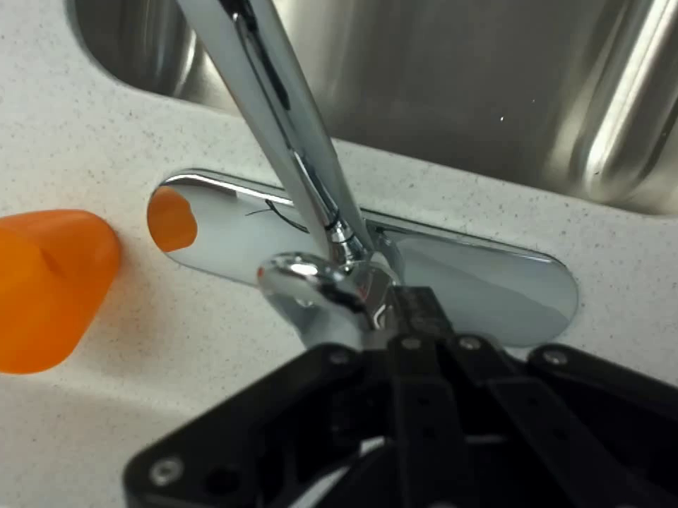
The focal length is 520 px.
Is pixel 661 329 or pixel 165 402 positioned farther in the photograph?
pixel 165 402

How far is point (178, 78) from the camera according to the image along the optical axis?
0.375 m

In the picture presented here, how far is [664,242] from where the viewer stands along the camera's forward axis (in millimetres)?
303

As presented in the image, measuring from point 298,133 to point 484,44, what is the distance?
283 millimetres

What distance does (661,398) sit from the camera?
0.108 metres

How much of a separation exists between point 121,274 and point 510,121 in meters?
0.318

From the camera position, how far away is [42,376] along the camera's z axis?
0.341 metres

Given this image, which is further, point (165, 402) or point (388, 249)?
point (165, 402)

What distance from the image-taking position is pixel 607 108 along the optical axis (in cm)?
41.0

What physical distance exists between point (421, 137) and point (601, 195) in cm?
14.3

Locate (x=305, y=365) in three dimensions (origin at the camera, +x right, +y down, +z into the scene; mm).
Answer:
(-8, 25, 116)

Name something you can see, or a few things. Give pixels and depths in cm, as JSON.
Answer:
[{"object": "orange cup", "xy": [21, 289], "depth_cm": 28.0}, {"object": "longer chrome spout", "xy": [282, 134], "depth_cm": 18.8}]

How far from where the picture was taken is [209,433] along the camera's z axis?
3.69 inches

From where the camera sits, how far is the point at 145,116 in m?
0.282

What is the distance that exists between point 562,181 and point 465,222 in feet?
0.558

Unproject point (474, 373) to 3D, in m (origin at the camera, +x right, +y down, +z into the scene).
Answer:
(0.030, 0.026, 0.115)

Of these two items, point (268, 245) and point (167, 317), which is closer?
point (268, 245)

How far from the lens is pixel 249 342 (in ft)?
1.080
